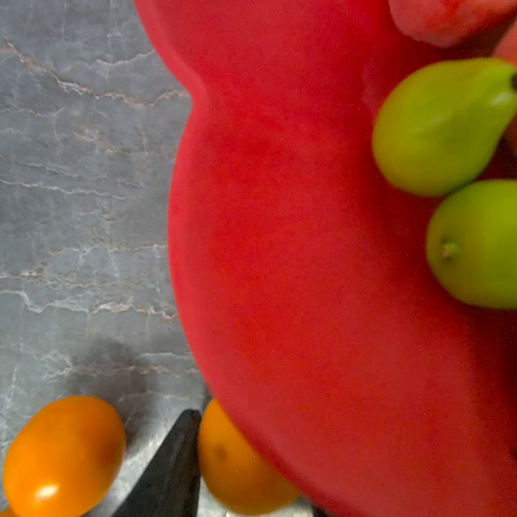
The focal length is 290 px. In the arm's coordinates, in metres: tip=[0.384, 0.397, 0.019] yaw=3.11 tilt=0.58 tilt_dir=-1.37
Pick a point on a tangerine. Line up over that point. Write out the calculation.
Tangerine: at (238, 460)
Where the gripper would land: (255, 423)
Error right in the image ≈ -0.001 m
Error up in the image ≈ 0.000 m
Image right, in the arm's axes = (cos(yaw), sin(yaw)) = (cos(3.11), sin(3.11)) = (-1.000, 0.032)
Image up, in the arm's axes = (-sin(yaw), cos(yaw)) = (-0.032, -1.000)
Move = error right · image right + error up · image up = -0.001 · (-1.000, 0.032) + 0.000 · (-0.032, -1.000) = (0.001, 0.000) m
Goal = tip + move = (0.384, 0.397) + (0.001, 0.000) = (0.385, 0.397) m
Distance to move = √(0.001² + 0.000²) = 0.001 m
Lined up before the move (within 0.02 m)? 0.001 < 0.02, so yes
